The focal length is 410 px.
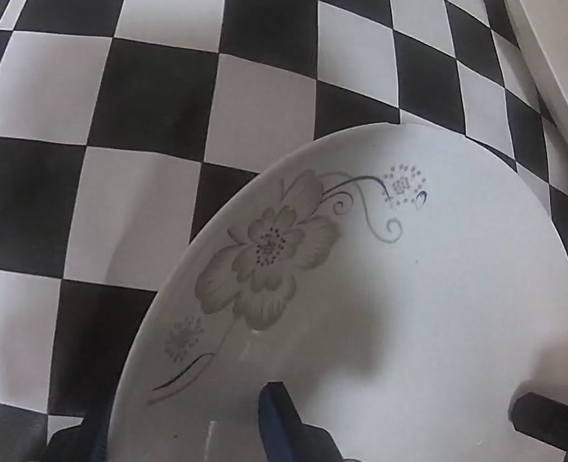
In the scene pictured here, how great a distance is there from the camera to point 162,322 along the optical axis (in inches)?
3.73

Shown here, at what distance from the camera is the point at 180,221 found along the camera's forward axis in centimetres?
13.6

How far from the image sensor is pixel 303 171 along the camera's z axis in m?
0.12

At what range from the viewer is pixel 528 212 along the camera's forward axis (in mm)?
145

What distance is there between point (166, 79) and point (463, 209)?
0.12 meters

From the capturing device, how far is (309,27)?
167mm

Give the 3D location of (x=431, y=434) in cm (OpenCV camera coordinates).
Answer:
(6.6, 8.1, 14.8)

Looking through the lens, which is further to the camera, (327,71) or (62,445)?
(327,71)

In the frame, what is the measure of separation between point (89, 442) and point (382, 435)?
111 millimetres

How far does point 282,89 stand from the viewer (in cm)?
15.7

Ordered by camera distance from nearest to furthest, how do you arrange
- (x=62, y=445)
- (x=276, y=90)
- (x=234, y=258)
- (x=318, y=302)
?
(x=62, y=445)
(x=234, y=258)
(x=318, y=302)
(x=276, y=90)

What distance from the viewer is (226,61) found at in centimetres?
15.1

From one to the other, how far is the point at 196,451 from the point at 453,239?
4.65 inches

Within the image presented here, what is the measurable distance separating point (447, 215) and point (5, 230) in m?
0.16

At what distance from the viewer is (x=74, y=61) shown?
0.428 feet

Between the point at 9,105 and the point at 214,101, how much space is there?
77mm

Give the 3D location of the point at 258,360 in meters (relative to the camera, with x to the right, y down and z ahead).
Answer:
(-0.007, 0.040, 0.123)

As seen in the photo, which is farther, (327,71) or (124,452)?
(327,71)

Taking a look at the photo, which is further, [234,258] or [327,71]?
[327,71]

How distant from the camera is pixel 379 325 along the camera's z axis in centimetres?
14.4

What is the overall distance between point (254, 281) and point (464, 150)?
0.288 ft

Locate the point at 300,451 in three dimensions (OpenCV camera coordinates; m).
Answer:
(0.006, 0.048, 0.080)

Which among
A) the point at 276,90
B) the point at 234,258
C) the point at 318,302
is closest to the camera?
the point at 234,258
